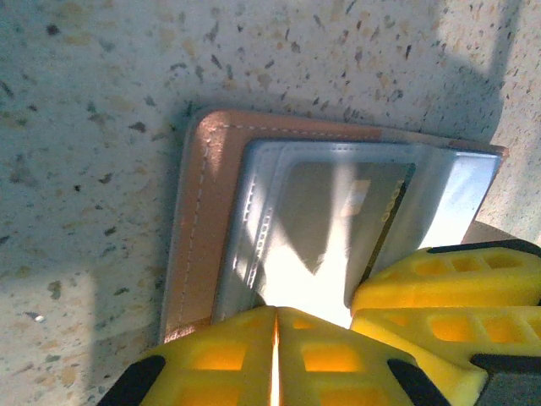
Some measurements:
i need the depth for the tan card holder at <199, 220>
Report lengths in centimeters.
From where the picture was taken, the tan card holder at <199, 220> is about 6.9 centimeters away.
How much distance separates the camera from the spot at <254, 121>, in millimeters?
Relative to the camera, the spot at <254, 121> sits at a depth of 66 millimeters.
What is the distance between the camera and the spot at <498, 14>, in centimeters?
The spot at <498, 14> lies at roughly 11.0 centimeters from the camera.
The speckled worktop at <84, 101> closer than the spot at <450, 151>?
Yes
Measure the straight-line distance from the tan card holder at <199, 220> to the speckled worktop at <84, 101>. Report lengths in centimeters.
The estimated distance from the speckled worktop at <84, 101> to the tan card holder at <199, 220> is 3.0 centimeters.
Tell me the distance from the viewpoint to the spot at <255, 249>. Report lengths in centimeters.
The spot at <255, 249> sits 7.9 centimeters from the camera.
